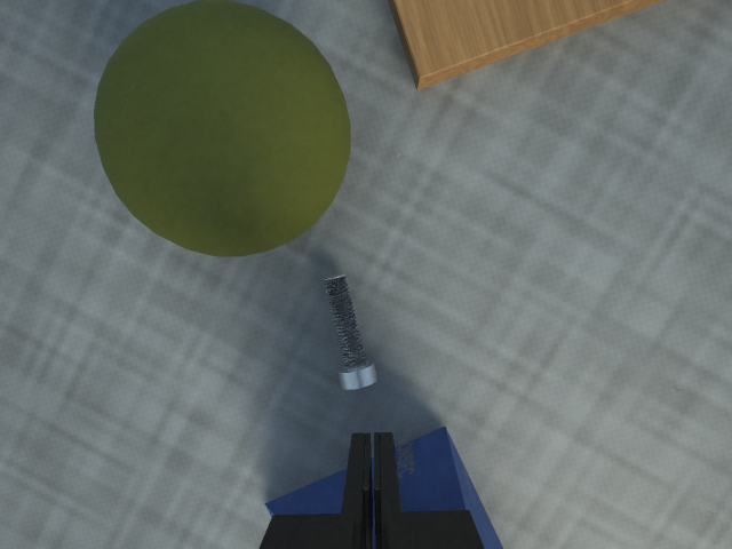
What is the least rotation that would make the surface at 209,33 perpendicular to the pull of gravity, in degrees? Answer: 37
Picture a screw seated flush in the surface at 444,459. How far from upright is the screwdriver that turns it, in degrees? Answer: 90
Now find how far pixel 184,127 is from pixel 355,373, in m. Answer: 0.095
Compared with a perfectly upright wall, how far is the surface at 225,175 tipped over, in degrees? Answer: 67
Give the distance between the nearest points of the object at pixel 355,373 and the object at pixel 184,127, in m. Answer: 0.021
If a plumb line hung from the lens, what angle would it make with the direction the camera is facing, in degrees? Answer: 7
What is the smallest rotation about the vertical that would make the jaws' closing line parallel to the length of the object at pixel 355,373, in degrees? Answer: 79
